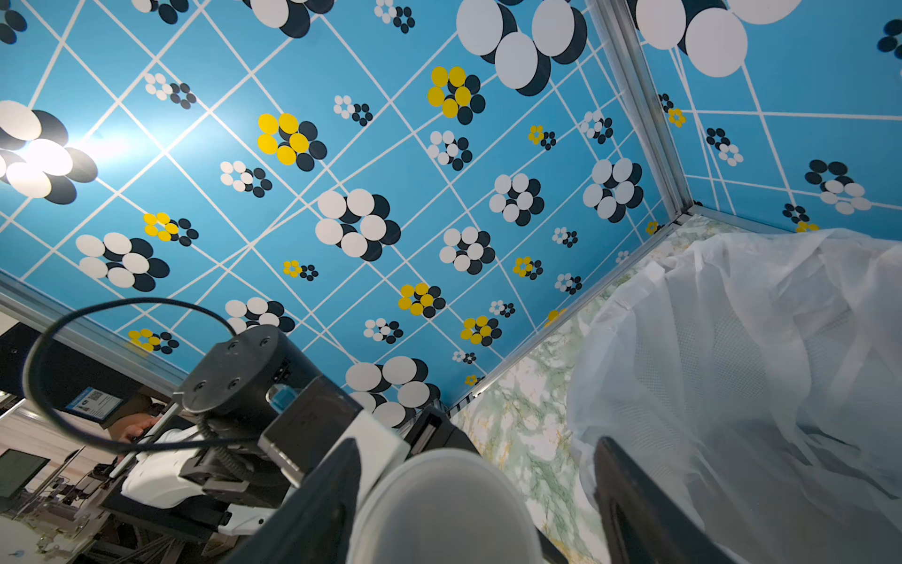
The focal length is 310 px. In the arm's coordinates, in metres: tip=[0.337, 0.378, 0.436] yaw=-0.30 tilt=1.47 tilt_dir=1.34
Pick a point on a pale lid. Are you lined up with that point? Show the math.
Pale lid: at (439, 503)
Where the gripper would land if it went straight down: (470, 455)
Gap right in the image ≈ -0.012 m
Gap up in the image ≈ -0.009 m
Image right, in the arm's axes = (cos(yaw), sin(yaw)) = (cos(-0.30), sin(-0.30)) = (0.955, -0.296)
Image up, in the arm's axes = (-sin(yaw), cos(yaw)) = (0.296, 0.955)
Move = gap right × image right + gap up × image up = -0.012 × (0.955, -0.296) + (-0.009) × (0.296, 0.955) = (-0.014, -0.005) m
New position = tip + move = (0.337, 0.378) + (-0.014, -0.005) = (0.323, 0.373) m
Distance to move = √((-0.014)² + (-0.005)²) = 0.015 m
Lined up (within 0.02 m)? 0.015 < 0.02, so yes
